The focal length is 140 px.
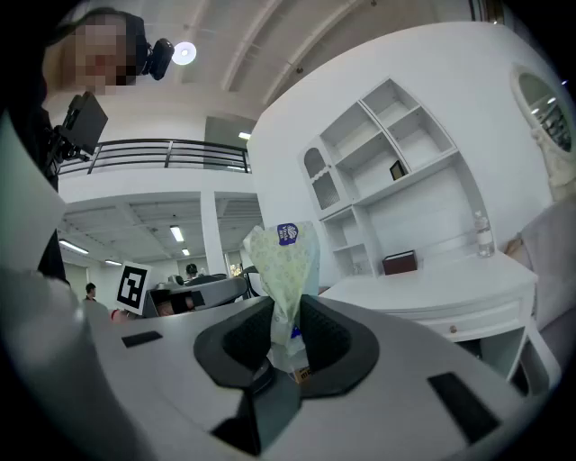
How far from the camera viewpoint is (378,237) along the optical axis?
915 mm

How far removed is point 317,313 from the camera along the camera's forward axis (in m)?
0.082

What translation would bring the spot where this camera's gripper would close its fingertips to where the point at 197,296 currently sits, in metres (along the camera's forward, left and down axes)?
(0.032, 0.105, 0.029)

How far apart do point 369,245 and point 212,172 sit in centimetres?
250.0

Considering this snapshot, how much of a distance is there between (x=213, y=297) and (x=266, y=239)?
11.1 cm

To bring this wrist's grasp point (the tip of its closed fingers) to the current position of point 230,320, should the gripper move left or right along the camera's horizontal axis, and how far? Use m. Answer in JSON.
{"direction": "left", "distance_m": 0.026}

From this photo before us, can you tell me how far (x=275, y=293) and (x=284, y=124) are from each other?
2.136m

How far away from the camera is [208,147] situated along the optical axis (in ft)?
8.080

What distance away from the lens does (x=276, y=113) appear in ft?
5.734

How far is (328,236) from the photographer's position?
102.6cm

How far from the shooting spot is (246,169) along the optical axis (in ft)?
8.961

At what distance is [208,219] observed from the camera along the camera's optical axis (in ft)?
6.079

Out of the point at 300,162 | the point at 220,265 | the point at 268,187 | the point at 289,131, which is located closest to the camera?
the point at 300,162

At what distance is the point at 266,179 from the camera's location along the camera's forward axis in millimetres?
2147

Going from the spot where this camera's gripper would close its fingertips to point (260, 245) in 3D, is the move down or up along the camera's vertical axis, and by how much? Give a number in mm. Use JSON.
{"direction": "up", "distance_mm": 39}

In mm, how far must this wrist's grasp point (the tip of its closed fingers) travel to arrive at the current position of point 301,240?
48

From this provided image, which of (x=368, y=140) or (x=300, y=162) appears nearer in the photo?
(x=368, y=140)

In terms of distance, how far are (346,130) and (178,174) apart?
238.0cm

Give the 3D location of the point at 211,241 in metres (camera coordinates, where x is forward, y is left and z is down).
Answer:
(1.784, 1.116, 0.175)

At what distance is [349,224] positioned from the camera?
1107 millimetres

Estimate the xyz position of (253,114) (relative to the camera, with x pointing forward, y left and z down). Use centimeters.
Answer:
(291.0, 94.8, -304.1)

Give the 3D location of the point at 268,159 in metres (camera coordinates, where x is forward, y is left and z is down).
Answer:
(2.046, 0.332, -1.129)

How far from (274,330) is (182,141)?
11.728 feet

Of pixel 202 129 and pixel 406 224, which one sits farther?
pixel 202 129

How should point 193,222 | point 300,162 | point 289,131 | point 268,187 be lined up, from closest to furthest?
1. point 300,162
2. point 289,131
3. point 268,187
4. point 193,222

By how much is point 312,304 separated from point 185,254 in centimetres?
616.1

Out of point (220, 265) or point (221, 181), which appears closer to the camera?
point (220, 265)
